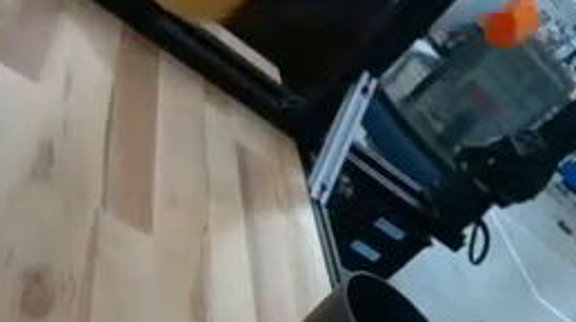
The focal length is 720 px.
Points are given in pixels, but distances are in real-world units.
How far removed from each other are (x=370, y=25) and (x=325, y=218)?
0.255m

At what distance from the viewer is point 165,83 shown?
69.5 centimetres

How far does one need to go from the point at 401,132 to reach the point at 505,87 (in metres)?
0.579

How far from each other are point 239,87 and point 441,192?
31.0 cm

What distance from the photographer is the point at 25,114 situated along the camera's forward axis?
0.494m

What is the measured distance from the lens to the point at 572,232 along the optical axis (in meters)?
4.849

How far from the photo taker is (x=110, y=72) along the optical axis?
2.058ft

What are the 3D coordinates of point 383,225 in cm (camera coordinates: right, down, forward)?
(12.0, 8.1, 89.3)

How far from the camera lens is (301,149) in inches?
32.30

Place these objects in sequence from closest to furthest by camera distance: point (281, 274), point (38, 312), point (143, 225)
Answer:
point (38, 312) < point (143, 225) < point (281, 274)

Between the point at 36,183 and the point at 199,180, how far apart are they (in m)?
0.168

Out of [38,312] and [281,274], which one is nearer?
[38,312]

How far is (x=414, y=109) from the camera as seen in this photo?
3.342 metres

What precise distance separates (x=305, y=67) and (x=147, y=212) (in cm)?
43.0

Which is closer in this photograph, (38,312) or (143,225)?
(38,312)

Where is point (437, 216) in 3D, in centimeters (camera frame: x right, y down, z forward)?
(19.3, 7.3, 92.0)

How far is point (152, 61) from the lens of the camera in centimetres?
71.0

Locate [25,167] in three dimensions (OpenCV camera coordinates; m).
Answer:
(-0.159, 0.005, 0.451)

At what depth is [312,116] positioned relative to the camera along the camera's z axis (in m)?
0.818

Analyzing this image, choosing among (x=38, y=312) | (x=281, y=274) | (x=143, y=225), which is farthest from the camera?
(x=281, y=274)

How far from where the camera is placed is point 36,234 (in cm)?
41.0

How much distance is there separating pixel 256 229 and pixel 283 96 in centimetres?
27.1
